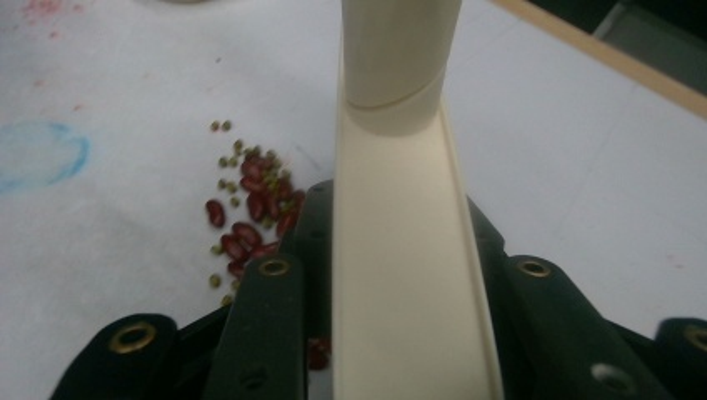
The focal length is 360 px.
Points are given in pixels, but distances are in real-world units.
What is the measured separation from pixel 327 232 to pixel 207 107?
0.523ft

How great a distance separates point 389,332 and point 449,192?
3.6 centimetres

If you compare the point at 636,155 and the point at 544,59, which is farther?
the point at 544,59

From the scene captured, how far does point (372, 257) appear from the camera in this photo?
0.08 metres

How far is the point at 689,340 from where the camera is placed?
58 mm

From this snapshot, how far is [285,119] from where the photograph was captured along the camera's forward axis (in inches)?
8.53

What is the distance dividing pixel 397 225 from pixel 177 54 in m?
0.22

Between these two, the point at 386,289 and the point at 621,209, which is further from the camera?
the point at 621,209

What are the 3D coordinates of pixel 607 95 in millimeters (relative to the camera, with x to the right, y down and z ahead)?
(214, -87, 302)

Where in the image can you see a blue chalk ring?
(39, 154)

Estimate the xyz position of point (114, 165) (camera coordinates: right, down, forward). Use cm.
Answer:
(-11.7, -1.7, 17.7)

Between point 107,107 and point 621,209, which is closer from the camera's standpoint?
point 107,107

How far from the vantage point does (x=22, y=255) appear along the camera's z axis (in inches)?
5.73

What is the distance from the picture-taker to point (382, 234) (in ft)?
0.26

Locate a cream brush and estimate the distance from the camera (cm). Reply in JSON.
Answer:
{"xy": [401, 250], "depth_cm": 7.8}

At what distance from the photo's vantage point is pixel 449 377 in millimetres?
63

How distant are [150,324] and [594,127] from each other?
12.31 inches

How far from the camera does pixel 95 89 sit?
202mm

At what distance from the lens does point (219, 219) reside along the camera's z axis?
168 mm
